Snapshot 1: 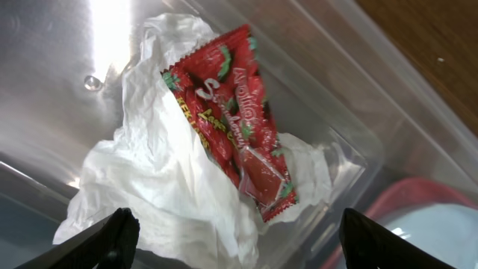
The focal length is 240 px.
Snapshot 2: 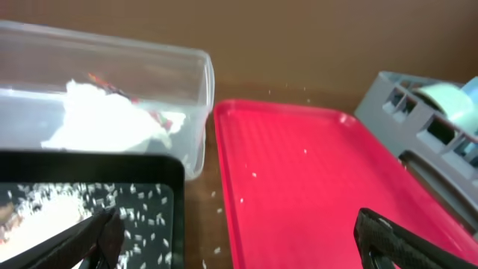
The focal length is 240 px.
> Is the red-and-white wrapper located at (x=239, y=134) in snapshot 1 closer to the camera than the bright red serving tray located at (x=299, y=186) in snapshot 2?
yes
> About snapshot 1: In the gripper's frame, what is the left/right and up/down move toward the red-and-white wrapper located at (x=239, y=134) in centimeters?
right by 0.1 / up by 0.9
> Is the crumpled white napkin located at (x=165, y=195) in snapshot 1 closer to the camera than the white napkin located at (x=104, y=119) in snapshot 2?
yes
